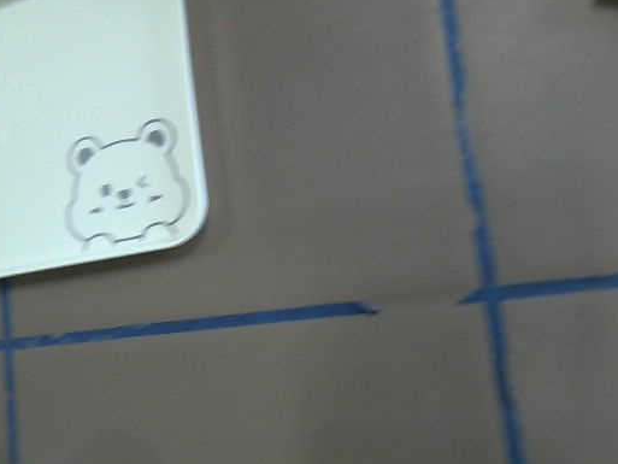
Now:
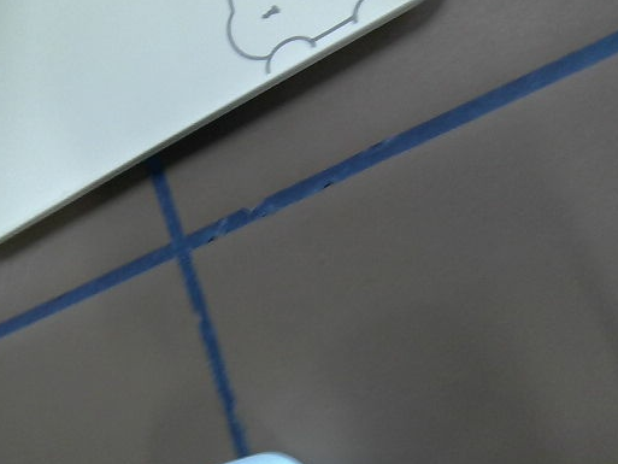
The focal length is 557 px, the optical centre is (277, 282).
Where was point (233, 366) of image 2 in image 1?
[21, 437]
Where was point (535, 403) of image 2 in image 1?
out of view
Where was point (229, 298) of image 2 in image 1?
[29, 391]
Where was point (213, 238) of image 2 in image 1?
[29, 347]
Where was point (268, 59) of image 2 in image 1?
[85, 242]
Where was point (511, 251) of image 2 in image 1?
[190, 418]
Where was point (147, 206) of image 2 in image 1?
out of view
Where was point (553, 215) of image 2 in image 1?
[217, 404]
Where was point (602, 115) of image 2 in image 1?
[257, 352]
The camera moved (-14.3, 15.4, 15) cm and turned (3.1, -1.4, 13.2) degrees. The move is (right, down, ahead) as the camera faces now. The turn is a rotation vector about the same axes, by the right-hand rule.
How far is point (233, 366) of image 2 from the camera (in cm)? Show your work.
Same point in image 1: (21, 437)
Lens distortion: small
Corrected for the turn = (21, 437) rotated by (-3.1, 1.4, -13.2) degrees = (78, 522)
Disparity in y = 522 - 366 = 156 px
Pixels from centre = 522 - 282 = 240 px
Depth = (focal length * move down - pixels from centre * move ahead) / disparity = (557 * 15.4 - 240 * 15) / 156 = (8577.8 - 3600) / 156 = 4977.8 / 156 = 31.9 cm
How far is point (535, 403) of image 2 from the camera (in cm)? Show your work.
Same point in image 1: out of view, so can't triangulate
Depth by eye ≈ 26.8 cm
